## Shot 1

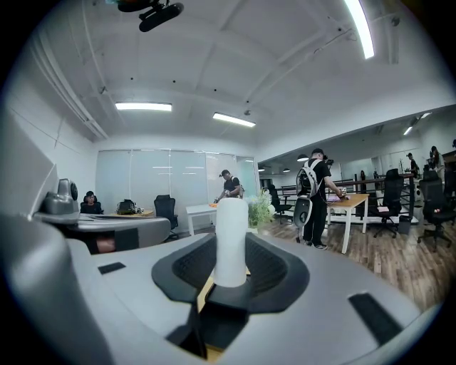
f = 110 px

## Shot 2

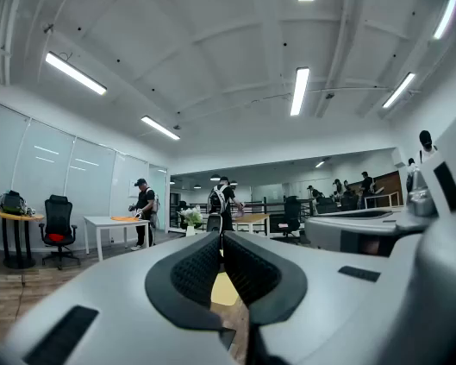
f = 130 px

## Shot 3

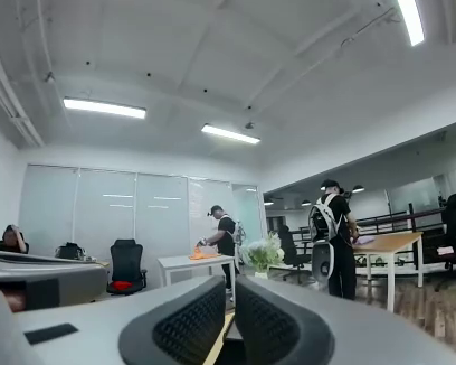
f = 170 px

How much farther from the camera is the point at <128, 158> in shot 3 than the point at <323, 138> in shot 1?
0.96 m
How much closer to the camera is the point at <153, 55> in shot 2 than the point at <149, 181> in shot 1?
0.87 m
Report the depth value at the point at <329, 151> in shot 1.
3.80 m
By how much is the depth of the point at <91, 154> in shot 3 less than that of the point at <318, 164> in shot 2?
2.17 m
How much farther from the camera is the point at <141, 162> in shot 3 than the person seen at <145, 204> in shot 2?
0.84 m
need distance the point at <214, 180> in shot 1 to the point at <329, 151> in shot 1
5.16 m
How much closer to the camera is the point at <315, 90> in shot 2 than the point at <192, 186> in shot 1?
1.17 m
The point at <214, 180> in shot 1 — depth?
3.28 m
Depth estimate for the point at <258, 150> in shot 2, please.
3.62 m
